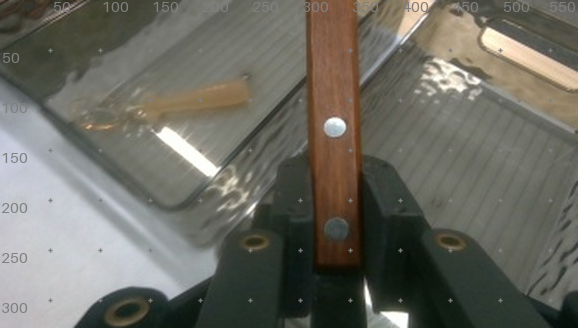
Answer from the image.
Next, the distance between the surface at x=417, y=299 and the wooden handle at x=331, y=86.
55 millimetres.
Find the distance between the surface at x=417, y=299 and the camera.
71 millimetres.
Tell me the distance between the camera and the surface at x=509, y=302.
52 millimetres.
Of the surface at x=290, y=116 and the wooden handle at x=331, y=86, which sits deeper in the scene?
The surface at x=290, y=116.
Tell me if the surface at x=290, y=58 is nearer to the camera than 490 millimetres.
Yes.
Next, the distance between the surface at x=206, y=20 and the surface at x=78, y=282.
237 millimetres.
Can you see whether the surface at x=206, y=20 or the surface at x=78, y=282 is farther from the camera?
The surface at x=206, y=20.
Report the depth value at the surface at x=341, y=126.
93 millimetres.
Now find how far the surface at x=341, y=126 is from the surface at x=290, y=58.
234 millimetres.
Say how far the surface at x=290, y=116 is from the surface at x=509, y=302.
174 millimetres.
